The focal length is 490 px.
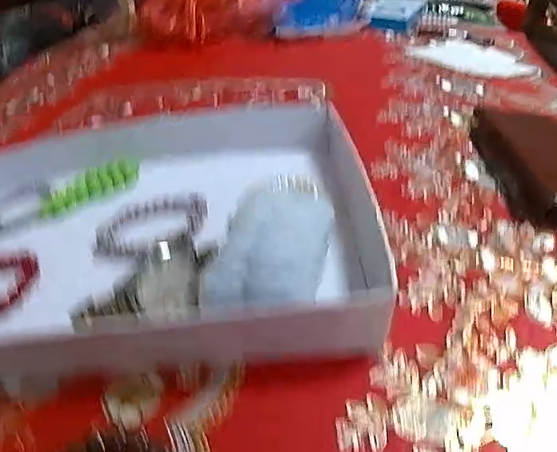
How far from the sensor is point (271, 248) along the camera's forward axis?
205 millimetres

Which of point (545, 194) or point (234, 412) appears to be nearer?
point (234, 412)

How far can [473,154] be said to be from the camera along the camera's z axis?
36.6cm

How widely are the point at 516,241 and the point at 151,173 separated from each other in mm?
251

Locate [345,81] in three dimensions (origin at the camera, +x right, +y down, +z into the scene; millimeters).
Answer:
(69, -157, 511)

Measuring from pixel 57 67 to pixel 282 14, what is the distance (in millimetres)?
365

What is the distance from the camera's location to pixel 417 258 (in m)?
0.261

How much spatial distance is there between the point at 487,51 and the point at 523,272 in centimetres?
51.9

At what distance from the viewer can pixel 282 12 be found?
0.667m

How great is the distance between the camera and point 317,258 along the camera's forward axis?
0.212 m

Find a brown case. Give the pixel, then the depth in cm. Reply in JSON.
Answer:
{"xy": [549, 173], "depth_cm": 30.5}

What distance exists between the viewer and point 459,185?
325 mm

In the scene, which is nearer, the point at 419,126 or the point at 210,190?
the point at 210,190

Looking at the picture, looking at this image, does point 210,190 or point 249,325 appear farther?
point 210,190

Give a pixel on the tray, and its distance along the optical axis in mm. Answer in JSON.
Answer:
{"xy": [109, 349], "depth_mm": 192}

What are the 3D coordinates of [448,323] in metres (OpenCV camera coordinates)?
(0.080, 0.043, 0.220)

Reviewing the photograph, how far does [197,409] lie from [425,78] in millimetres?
457

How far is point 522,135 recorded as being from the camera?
35.7 cm

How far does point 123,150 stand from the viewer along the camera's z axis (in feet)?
1.196
